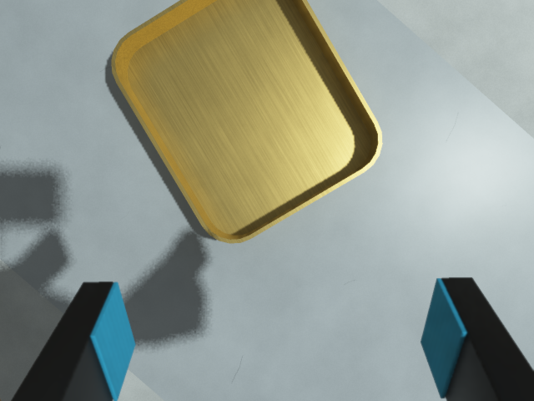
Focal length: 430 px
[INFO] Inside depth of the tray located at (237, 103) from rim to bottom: 2.1 centimetres
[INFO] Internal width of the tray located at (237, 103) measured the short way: 11.7 centimetres
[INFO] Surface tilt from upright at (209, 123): 90 degrees
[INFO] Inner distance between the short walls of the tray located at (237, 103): 13.8 centimetres
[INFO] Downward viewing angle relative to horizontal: 87 degrees
